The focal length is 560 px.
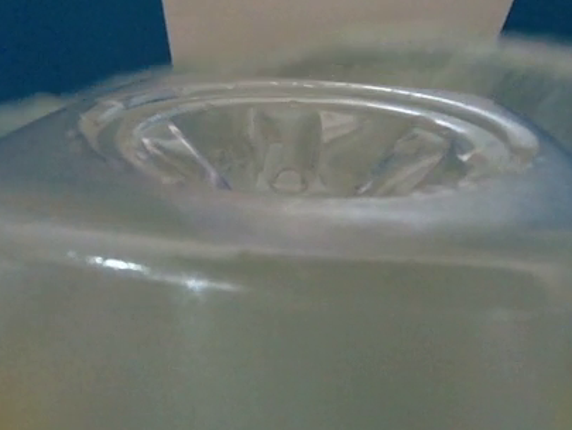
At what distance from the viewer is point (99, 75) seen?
0.21 m

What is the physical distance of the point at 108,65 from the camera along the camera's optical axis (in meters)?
0.21

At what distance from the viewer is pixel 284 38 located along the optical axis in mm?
205

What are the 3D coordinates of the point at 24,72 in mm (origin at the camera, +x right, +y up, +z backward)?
(-103, 56, -213)

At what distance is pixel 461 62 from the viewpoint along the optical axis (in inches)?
6.65

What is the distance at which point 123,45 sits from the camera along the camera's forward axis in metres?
0.20

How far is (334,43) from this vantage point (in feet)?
0.68

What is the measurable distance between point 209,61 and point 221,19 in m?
0.02

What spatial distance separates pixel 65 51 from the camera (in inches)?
8.08

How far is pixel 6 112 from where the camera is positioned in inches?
9.07

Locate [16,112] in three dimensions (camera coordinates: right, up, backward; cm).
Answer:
(-11.5, 4.4, -23.1)
